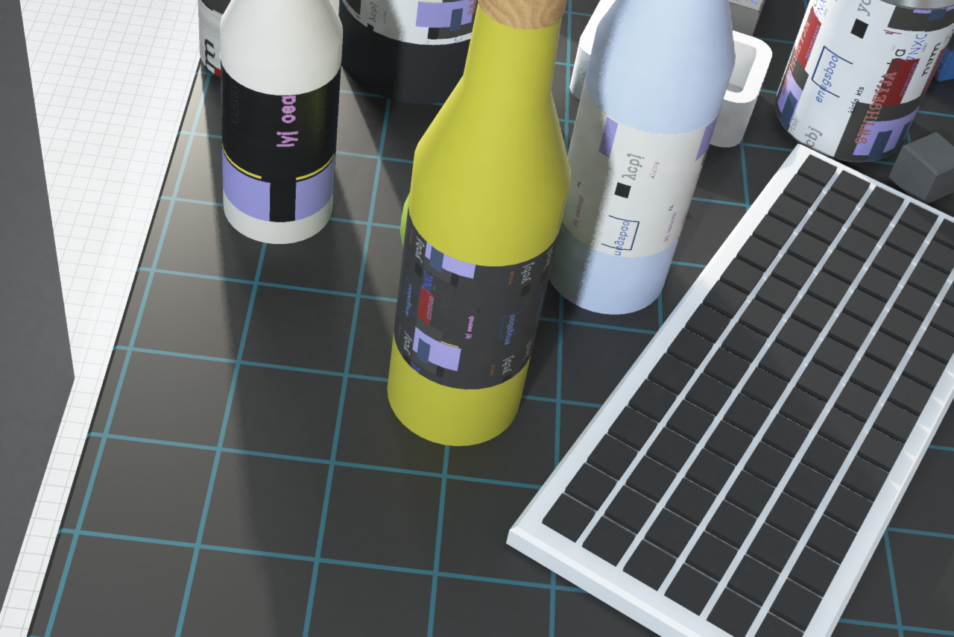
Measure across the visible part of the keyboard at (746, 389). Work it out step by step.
True size ≈ 12.9 cm
Edges: (655, 335), (907, 486)
Size in pixels = √((907 - 655)² + (486 - 335)²) = 294 px
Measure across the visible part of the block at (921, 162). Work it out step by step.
True size ≈ 3.4 cm
Edges: (912, 141), (938, 198)
Size in pixels = √((938 - 912)² + (198 - 141)²) = 63 px
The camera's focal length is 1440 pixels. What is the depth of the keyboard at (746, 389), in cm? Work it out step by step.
Depth = focal length × true size / size in pixels = 1440 × 12.9 / 294 = 63.2 cm
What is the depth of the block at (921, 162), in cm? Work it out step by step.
Depth = focal length × true size / size in pixels = 1440 × 3.4 / 63 = 77.7 cm
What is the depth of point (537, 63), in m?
0.489
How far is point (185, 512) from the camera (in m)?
0.588
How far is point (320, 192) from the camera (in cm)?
68.0
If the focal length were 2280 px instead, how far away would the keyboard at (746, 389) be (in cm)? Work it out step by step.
Depth = focal length × true size / size in pixels = 2280 × 12.9 / 294 = 100.0 cm
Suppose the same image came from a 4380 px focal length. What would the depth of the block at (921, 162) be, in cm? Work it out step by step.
Depth = focal length × true size / size in pixels = 4380 × 3.4 / 63 = 236.4 cm
